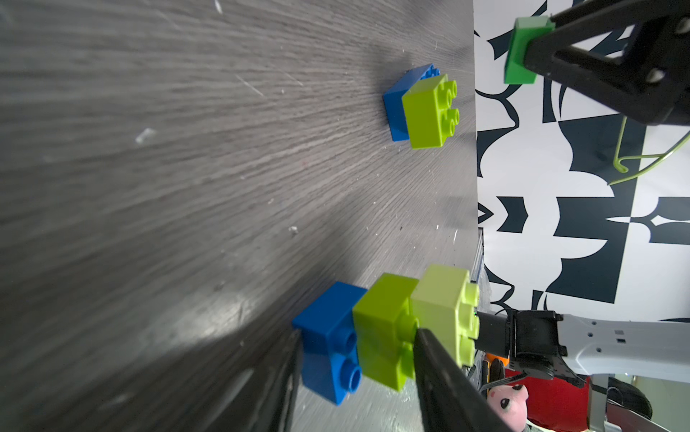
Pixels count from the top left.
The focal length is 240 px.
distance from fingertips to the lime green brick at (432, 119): 11 centimetres.
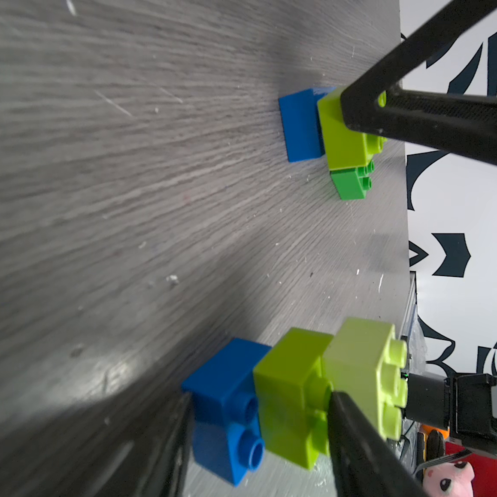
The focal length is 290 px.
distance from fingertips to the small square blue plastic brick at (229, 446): 2 centimetres.
